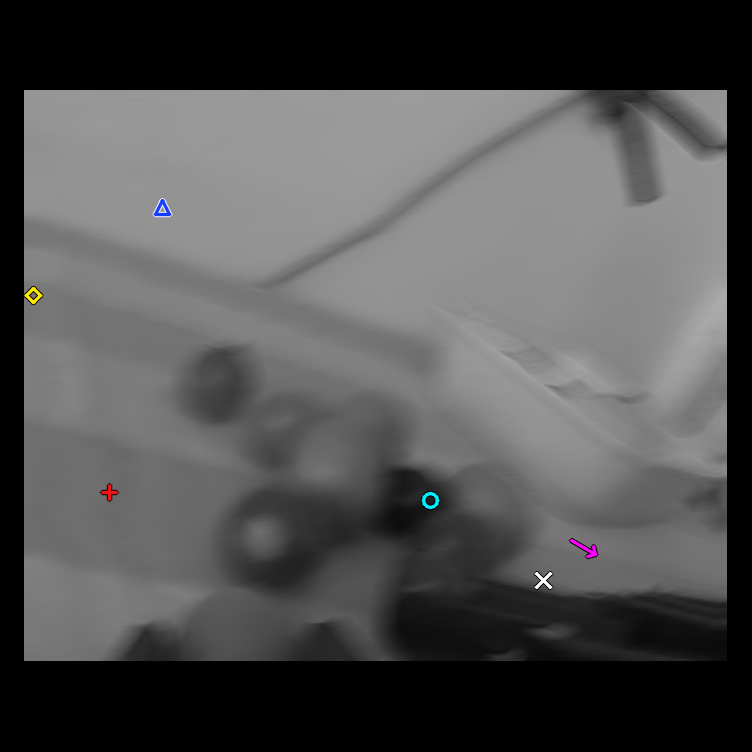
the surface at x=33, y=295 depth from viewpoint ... 11.5in
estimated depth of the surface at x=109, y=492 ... 7.9in
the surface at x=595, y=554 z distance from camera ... 13.9in
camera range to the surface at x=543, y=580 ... 11.7in
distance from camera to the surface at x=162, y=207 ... 17.7in
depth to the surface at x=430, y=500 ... 10.2in
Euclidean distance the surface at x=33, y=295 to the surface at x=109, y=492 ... 5.2in
